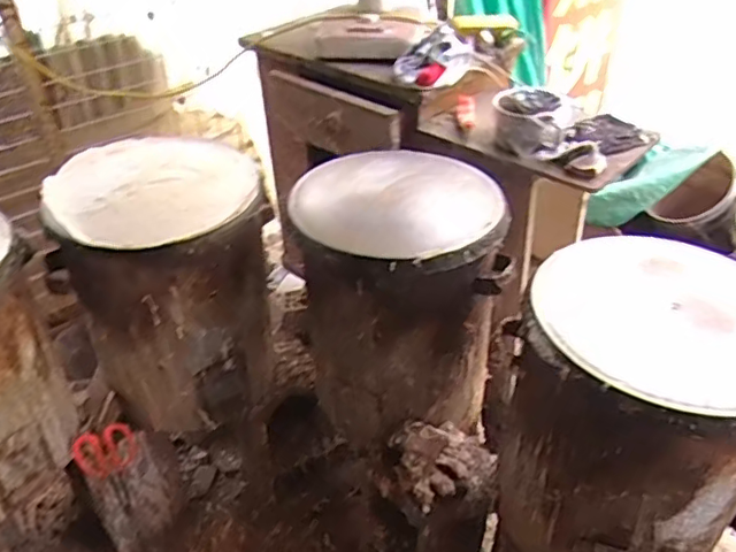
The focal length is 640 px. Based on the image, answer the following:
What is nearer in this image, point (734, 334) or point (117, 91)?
point (734, 334)

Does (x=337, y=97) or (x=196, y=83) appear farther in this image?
(x=196, y=83)

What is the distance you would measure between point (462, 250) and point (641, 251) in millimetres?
285

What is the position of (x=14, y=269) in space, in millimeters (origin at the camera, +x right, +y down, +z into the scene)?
(-564, -10, 1026)

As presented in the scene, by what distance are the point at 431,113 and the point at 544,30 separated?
40.52 inches

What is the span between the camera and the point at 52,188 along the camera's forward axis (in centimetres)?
112.1

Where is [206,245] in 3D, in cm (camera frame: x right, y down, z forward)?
(-26.5, -5.0, 105.5)

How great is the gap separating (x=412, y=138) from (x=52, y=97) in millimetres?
965

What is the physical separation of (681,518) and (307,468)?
0.845 metres

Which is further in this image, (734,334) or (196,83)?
(196,83)

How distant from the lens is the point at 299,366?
146.1 cm

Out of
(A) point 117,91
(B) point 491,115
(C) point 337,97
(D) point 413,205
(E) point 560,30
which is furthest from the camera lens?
(E) point 560,30

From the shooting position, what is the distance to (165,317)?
1.121 m

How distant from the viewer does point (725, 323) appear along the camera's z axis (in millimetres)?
875

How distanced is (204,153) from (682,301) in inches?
33.05

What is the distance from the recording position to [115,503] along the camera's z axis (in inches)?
52.40

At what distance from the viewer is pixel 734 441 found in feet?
2.529

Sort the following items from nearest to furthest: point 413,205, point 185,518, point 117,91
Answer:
point 413,205 < point 185,518 < point 117,91

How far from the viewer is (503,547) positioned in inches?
46.80

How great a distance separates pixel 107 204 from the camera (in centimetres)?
108.5

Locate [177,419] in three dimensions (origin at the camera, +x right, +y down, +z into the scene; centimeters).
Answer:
(-38.1, 28.7, 128.6)

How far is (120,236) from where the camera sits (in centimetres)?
103.0

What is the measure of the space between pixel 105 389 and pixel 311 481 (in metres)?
0.580
